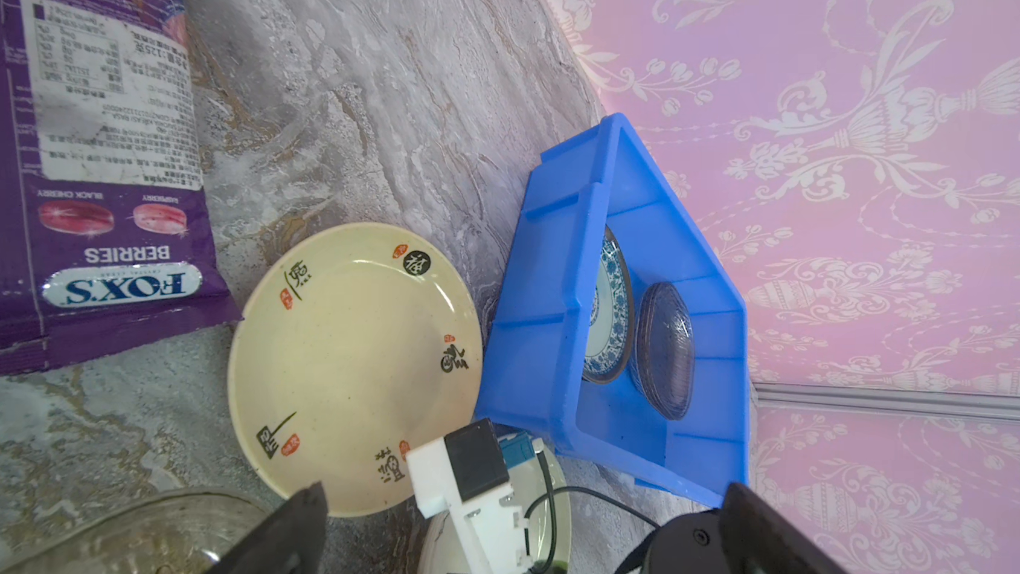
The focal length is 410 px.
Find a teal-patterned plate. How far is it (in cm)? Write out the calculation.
Location: (613, 315)
Endpoints: (604, 383), (622, 253)
Size in pixels = √((622 − 604)² + (383 − 253)²) = 131 px
Real size ≈ 13.2 cm
Distance = focal length × real size / size in pixels = 410 × 13.2 / 131 = 41.3 cm
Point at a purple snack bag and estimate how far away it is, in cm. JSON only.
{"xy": [82, 261], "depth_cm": 14.5}
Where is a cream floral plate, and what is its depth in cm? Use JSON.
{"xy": [356, 354], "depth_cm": 23.9}
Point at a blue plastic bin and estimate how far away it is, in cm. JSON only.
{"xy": [597, 183], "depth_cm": 28.8}
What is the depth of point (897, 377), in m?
0.767
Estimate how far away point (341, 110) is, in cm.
25.4
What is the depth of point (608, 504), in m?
0.421
